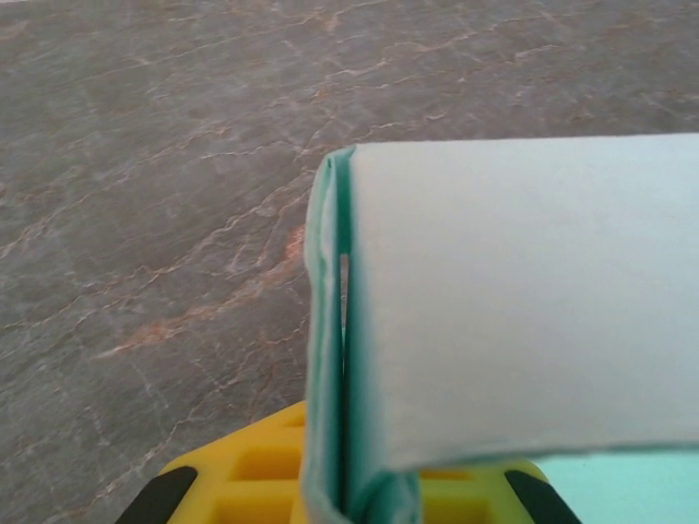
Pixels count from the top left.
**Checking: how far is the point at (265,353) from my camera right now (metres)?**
The camera is 0.185 m from the point at (265,353).

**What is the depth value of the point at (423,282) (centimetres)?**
Somewhere near 7.1 cm.

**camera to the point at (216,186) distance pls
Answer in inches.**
It's roughly 9.2 in from the lens.

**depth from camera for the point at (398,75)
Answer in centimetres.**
28.8 cm from the camera.

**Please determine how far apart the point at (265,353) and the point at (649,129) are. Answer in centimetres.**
Looks like 26.3 cm.

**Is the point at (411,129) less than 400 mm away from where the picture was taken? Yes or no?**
yes

